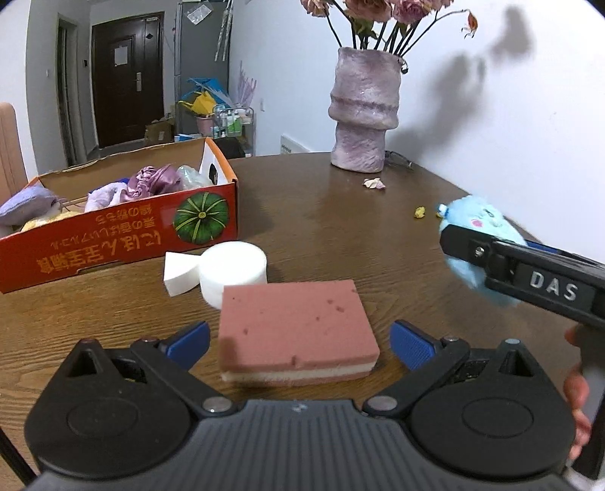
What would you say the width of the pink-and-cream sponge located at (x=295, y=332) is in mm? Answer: Somewhere near 101mm.
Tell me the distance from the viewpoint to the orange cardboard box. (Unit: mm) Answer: Looks like 235mm.
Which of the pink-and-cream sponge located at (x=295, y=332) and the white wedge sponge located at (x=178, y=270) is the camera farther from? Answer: The white wedge sponge is deeper.
